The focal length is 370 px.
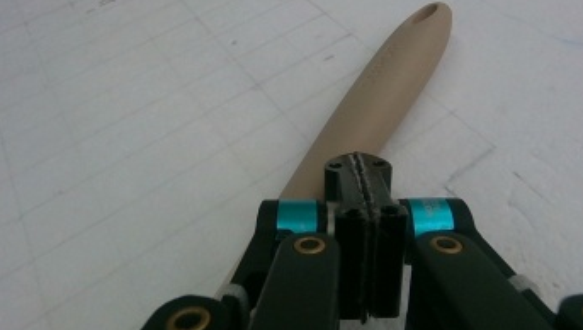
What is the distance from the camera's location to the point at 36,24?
198mm

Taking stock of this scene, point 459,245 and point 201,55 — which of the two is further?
point 201,55

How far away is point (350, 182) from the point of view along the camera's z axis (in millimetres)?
81

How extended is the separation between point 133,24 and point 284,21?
0.248ft

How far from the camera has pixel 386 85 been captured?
105 mm

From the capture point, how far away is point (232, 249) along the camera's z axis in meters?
0.12

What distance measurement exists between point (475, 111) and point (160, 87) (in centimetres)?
12.6

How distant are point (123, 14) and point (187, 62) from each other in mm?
57

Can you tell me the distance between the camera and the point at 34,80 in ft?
0.57

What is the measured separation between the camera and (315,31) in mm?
167

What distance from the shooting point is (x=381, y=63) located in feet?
0.38

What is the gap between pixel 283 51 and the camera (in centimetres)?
16.2

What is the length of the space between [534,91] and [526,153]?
1.19 inches

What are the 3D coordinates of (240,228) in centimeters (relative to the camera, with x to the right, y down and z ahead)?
(-1.6, 2.0, 11.9)

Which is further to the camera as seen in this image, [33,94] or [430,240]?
[33,94]

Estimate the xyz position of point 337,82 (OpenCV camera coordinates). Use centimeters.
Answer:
(1.9, -3.3, 14.8)

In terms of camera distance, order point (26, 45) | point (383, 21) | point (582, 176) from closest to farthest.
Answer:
1. point (582, 176)
2. point (383, 21)
3. point (26, 45)

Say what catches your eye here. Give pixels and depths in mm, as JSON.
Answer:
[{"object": "spatula handle", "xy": [390, 72], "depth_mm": 107}]
